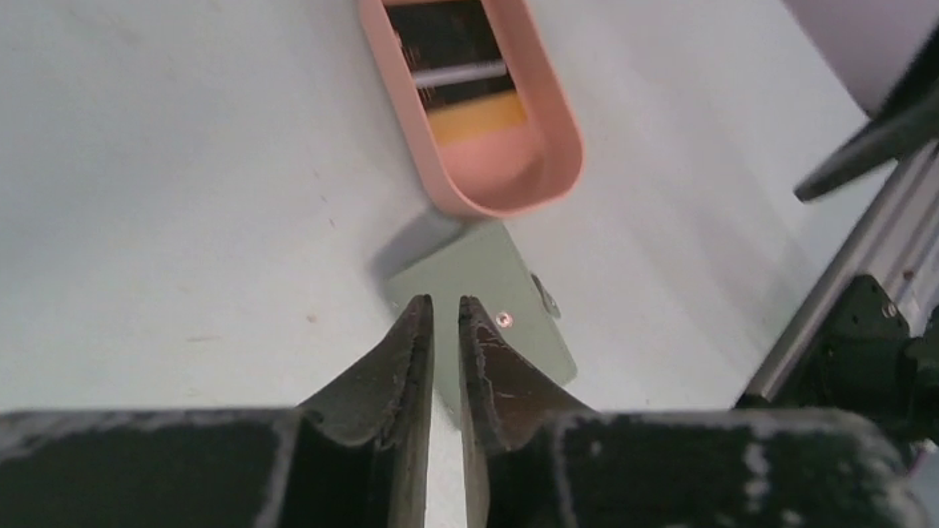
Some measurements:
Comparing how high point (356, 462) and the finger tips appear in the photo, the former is lower.
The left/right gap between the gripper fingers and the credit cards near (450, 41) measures 0.2 cm to the right.
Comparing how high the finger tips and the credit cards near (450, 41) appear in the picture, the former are lower.
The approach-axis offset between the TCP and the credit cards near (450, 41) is 27.0 cm.
